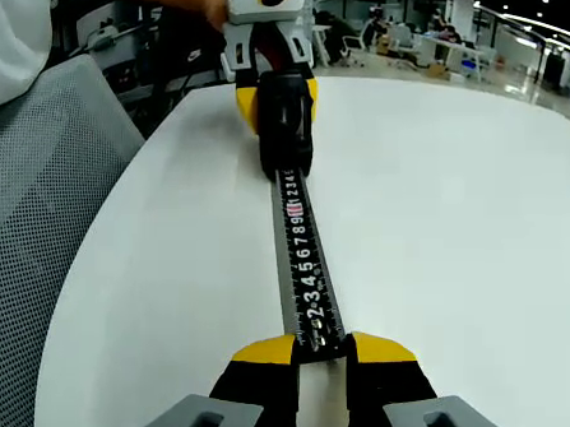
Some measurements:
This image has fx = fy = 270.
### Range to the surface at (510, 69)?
Maybe 329.9 cm.

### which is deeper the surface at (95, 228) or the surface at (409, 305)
I'd go with the surface at (95, 228).

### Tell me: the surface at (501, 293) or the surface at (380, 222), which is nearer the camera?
The surface at (501, 293) is the nearer one.

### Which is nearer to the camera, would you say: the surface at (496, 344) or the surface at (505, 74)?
The surface at (496, 344), I think.

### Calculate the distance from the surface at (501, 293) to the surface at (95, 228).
Approximately 32.7 cm.

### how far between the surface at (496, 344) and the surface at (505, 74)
Around 573.0 cm, point to point.

